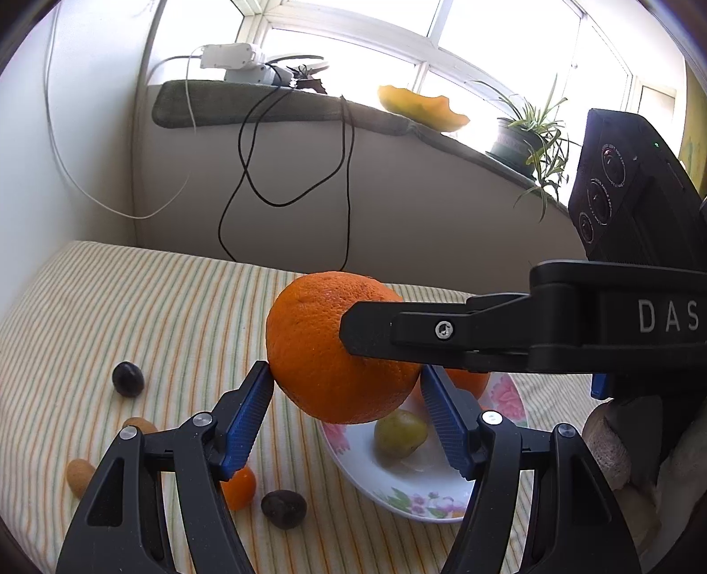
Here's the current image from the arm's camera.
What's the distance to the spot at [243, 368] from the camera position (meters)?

Roughly 0.178 m from the viewpoint.

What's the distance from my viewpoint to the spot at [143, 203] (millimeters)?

Maybe 358 mm.

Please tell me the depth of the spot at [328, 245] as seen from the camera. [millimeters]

Maybe 483 mm.

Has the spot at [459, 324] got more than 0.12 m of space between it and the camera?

no

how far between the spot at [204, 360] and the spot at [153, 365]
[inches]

They're about 1.6 in apart.

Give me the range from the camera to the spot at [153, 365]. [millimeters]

I'd say 152 mm.

